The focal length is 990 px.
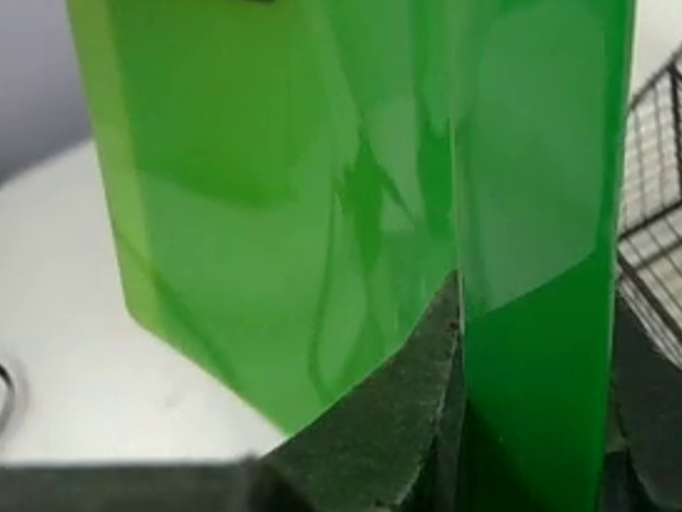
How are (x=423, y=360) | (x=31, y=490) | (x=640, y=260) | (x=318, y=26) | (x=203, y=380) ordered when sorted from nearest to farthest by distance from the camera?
(x=31, y=490), (x=423, y=360), (x=318, y=26), (x=640, y=260), (x=203, y=380)

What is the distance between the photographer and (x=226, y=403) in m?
0.637

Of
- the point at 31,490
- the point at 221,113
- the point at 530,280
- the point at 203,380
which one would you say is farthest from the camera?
the point at 203,380

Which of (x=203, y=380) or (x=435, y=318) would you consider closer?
(x=435, y=318)

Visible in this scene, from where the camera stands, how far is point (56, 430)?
668 mm

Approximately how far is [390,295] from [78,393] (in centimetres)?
46.9

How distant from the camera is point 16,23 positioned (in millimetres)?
784

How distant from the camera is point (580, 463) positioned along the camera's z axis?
97 mm

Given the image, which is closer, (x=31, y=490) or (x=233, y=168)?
(x=31, y=490)

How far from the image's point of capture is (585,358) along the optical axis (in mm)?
90

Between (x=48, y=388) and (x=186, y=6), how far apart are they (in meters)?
0.481

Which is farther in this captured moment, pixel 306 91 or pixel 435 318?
pixel 306 91

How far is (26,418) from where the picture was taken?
68.1cm

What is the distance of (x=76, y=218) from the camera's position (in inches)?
30.41

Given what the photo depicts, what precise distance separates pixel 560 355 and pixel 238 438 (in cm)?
54.2

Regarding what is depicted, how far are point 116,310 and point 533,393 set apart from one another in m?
0.635

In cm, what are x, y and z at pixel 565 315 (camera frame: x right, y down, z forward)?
(2.0, 0.6, 8.9)

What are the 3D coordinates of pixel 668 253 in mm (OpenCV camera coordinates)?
(199, 0, 582)

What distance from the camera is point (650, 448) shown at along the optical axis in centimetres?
8.1

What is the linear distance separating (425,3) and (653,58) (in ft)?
1.742

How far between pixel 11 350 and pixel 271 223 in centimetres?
48.9

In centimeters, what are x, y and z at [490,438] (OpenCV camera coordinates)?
(1.5, 1.8, 9.9)

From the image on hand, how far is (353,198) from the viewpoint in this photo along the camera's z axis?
24.4 centimetres
